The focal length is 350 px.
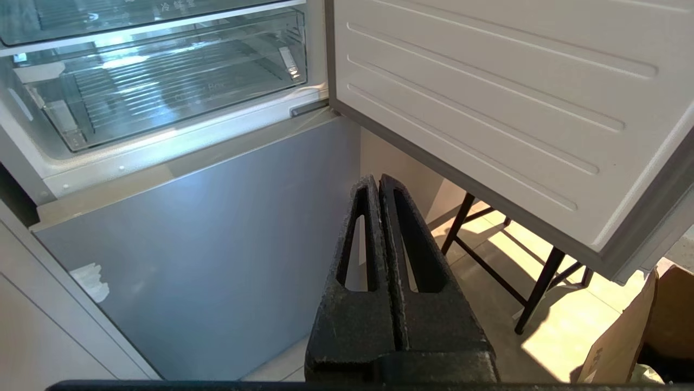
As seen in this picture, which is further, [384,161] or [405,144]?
[384,161]

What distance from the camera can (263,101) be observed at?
703 mm

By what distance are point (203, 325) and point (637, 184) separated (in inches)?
34.07

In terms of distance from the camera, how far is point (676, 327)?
0.920 meters

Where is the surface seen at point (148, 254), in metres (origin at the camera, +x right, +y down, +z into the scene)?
(-0.370, 0.106, 0.641)

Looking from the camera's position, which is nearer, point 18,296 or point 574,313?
point 18,296

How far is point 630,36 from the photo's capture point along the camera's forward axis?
308mm

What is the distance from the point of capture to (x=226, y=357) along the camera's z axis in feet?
3.156

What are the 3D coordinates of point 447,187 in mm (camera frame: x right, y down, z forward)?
(385, -37, 1378)

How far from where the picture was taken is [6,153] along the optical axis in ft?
1.632

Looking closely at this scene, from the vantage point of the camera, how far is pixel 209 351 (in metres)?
0.901

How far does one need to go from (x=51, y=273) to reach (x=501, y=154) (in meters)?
0.803

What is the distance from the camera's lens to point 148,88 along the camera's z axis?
0.576 m

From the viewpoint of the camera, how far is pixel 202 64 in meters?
0.607

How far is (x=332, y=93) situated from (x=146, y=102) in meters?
0.336

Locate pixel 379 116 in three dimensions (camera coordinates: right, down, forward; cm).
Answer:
(5.3, -14.2, 61.8)

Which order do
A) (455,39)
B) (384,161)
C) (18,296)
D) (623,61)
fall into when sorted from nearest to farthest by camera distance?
(623,61) < (455,39) < (18,296) < (384,161)

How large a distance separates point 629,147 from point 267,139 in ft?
1.839

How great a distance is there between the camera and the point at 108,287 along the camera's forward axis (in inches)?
24.71

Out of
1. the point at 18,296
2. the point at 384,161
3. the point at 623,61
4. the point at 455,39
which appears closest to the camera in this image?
the point at 623,61

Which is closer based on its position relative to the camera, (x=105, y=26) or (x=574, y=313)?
(x=105, y=26)

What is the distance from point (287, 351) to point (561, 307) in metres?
1.008

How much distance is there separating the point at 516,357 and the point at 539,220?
3.008ft
